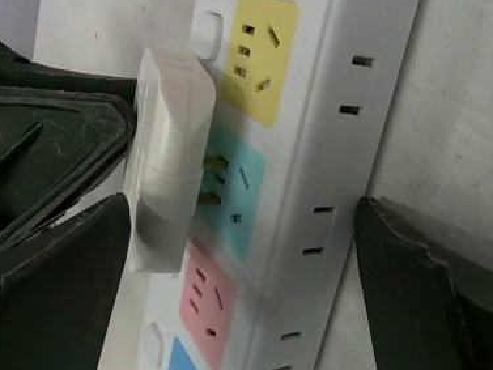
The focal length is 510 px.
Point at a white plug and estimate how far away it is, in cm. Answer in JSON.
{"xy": [177, 93], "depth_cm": 14.1}
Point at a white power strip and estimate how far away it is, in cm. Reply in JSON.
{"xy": [302, 24], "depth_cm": 12.7}
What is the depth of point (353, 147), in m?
0.135
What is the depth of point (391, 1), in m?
0.125
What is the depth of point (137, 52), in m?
0.319
